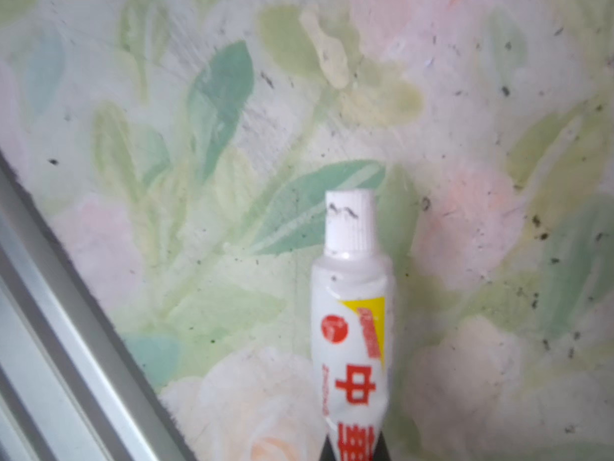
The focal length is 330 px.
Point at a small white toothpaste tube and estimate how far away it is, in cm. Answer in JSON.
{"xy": [352, 275], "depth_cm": 7.1}
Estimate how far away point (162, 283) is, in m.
0.127
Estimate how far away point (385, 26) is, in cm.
11.1
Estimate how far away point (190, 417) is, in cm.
12.8
